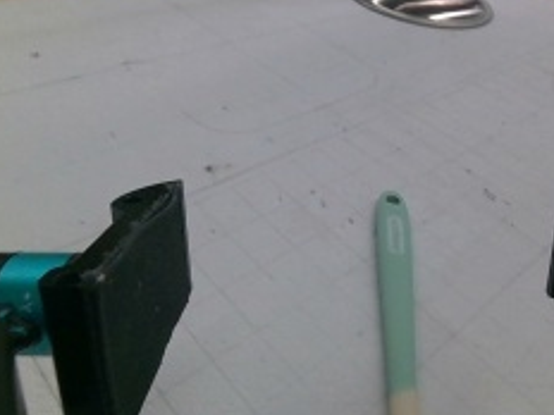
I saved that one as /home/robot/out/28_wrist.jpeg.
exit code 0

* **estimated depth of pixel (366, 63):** 0.374 m
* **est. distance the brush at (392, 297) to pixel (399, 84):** 0.195 m
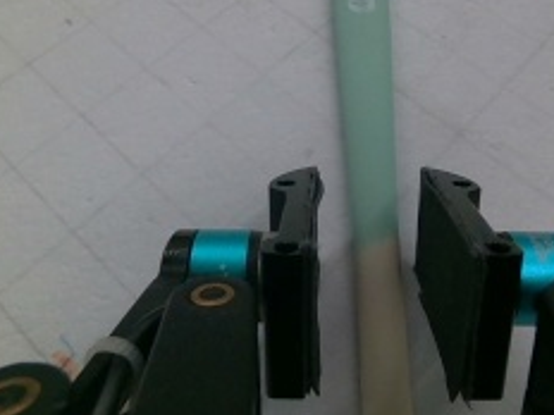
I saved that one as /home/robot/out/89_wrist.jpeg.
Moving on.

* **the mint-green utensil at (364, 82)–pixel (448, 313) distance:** 0.069 m
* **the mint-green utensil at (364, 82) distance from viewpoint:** 0.129 m
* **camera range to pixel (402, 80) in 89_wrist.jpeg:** 0.132 m
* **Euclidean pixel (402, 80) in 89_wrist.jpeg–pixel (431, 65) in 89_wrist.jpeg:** 0.009 m
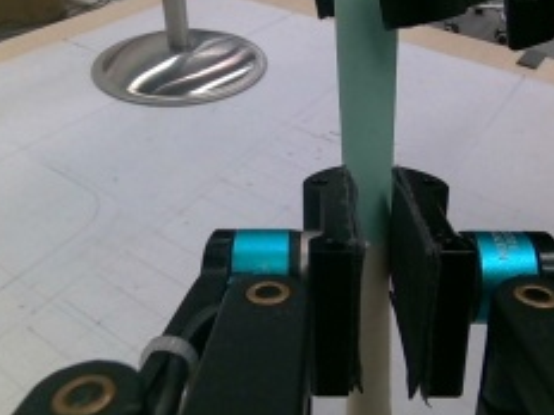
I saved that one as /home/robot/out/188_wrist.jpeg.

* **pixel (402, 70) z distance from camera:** 0.458 m
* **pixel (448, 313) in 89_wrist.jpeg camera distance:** 0.080 m
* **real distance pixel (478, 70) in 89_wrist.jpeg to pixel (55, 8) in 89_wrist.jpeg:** 0.119 m
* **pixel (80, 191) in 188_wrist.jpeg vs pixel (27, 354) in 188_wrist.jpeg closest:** pixel (27, 354) in 188_wrist.jpeg
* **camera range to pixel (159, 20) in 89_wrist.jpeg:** 0.146 m
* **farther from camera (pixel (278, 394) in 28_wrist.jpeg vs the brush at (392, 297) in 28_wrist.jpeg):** the brush at (392, 297) in 28_wrist.jpeg
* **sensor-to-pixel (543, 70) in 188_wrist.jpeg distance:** 0.485 m
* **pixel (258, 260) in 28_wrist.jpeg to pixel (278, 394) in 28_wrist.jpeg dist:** 0.060 m
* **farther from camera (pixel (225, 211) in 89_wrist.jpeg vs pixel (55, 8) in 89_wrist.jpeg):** pixel (55, 8) in 89_wrist.jpeg
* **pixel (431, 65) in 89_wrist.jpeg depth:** 0.134 m
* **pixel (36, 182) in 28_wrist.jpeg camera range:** 0.247 m
